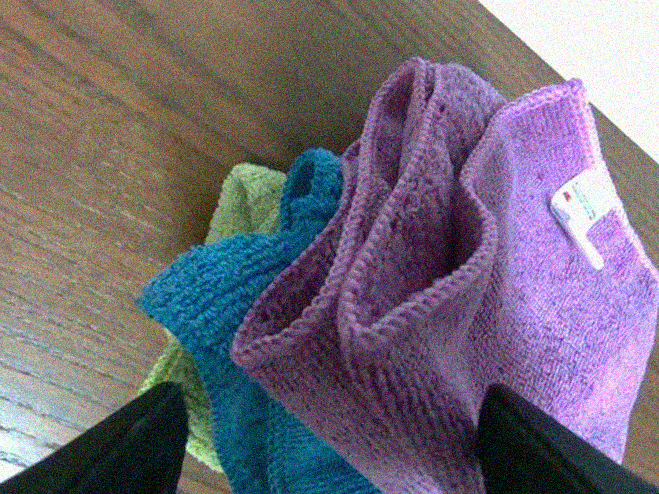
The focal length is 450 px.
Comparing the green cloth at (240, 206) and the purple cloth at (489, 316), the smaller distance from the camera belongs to the purple cloth.
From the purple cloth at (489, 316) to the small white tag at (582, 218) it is 5 centimeters.
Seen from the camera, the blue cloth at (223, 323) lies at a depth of 11 centimeters.
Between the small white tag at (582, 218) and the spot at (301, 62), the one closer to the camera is the small white tag at (582, 218).
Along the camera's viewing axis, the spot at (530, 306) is 14 centimeters out.
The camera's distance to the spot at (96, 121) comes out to 17 centimeters.
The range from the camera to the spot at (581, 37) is 26 centimeters.
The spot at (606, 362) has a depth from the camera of 14 centimeters.
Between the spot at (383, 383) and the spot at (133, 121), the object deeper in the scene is the spot at (133, 121).
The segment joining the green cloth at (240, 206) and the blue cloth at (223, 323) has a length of 7 centimeters.
